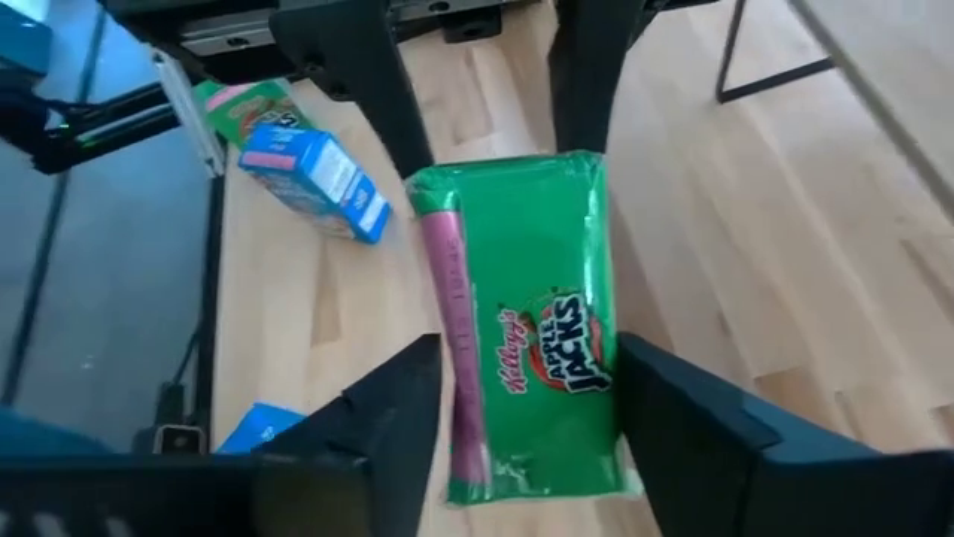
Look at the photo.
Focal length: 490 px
**Question:** After spinning the image half a turn, is the green cereal box at (243, 105) on the left-hand side?
**Answer:** No

**Question:** Someone sees this photo directly on a screen. Which half, right or left, should they look at to find the green cereal box at (243, 105)?
**Answer:** Left

